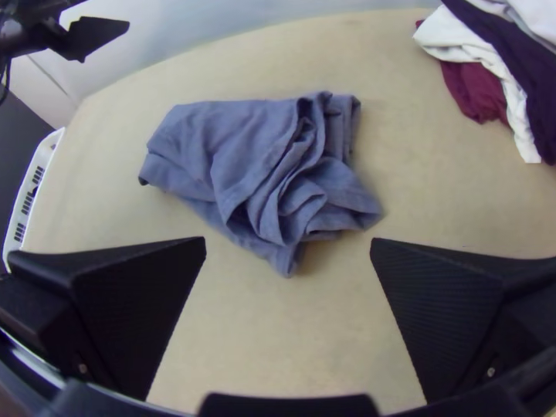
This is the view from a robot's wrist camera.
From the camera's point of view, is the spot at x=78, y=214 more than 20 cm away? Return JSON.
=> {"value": true}
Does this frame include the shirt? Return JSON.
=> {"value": true}
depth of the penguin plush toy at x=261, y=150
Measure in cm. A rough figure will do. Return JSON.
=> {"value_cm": null}
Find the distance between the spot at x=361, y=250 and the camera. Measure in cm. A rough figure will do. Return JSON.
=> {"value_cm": 24}
